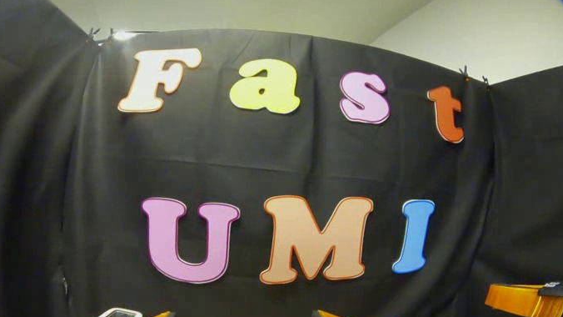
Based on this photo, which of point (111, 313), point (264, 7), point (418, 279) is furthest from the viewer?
point (264, 7)

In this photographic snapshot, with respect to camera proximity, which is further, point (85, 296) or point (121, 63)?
point (121, 63)

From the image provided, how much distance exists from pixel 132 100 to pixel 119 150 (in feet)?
0.65

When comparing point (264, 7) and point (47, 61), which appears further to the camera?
point (264, 7)

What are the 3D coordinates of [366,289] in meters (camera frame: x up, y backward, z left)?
(-0.471, -0.742, -0.297)

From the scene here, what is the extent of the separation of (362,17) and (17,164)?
7.303 ft

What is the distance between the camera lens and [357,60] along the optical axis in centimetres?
88.8

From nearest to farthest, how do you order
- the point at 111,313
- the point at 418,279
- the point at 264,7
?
the point at 111,313 < the point at 418,279 < the point at 264,7

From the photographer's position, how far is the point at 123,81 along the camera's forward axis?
792mm

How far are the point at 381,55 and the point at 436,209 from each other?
2.187 feet

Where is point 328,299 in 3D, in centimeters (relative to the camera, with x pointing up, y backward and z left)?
(-49.1, -72.2, -16.4)

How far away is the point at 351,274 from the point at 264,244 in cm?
29.9

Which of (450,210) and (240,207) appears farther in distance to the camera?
(450,210)

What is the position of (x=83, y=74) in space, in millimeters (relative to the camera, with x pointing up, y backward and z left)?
(400, -763, 724)

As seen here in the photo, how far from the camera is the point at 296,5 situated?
1.68m

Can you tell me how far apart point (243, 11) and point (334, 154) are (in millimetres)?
1650

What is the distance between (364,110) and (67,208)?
3.471 feet

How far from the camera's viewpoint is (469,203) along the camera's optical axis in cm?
82.2

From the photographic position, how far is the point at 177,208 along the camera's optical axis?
0.71 meters

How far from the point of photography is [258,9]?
1.73 metres

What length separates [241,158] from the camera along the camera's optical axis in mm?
758

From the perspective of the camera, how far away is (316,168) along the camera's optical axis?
0.78m

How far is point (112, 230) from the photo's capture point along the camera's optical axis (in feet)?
2.27
